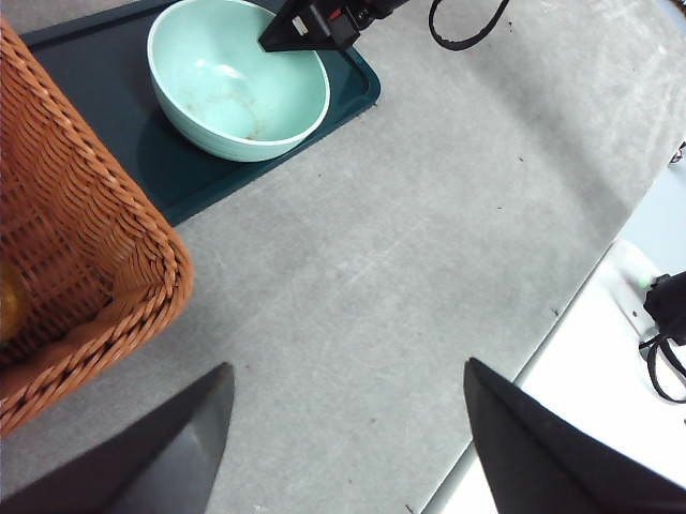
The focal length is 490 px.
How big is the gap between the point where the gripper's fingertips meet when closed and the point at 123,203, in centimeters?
18.9

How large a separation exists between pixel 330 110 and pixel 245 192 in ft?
0.375

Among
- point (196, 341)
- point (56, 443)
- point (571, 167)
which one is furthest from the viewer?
point (571, 167)

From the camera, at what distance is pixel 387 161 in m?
0.426

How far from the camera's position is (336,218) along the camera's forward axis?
38.2 centimetres

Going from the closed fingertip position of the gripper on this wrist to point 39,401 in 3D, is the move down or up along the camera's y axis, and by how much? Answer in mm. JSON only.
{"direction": "down", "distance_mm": 32}

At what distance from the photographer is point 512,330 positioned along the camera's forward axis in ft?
1.349

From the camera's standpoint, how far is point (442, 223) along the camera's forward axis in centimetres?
42.5

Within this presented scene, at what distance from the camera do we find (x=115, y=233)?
268 millimetres

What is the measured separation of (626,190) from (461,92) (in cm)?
22.6

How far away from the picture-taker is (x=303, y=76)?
14.50 inches

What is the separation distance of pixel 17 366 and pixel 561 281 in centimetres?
42.2

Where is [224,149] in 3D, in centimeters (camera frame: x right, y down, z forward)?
(-8.4, -7.2, 32.5)

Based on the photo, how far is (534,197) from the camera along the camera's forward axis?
0.486m

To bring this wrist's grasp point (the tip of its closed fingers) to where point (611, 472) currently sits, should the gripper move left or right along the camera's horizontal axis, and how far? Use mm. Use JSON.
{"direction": "right", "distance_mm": 38}

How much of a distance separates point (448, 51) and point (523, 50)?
0.118m

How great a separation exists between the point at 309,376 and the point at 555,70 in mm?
487

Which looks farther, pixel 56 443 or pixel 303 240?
pixel 303 240

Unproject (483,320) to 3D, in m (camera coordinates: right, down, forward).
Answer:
(0.110, 0.052, 0.403)

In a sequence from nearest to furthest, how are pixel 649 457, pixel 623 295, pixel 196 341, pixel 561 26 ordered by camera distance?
pixel 196 341
pixel 649 457
pixel 623 295
pixel 561 26

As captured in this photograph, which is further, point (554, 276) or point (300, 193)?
point (554, 276)

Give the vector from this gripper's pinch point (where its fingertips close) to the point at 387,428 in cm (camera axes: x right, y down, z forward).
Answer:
(2.4, 8.8, 21.1)

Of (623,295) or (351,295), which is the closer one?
(351,295)

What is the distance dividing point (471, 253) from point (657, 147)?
14.45 inches

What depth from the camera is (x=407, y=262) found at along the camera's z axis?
0.393 metres

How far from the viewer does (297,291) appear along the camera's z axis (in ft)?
1.132

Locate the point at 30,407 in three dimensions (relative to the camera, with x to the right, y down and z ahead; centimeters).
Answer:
(-13.7, 6.4, 20.9)
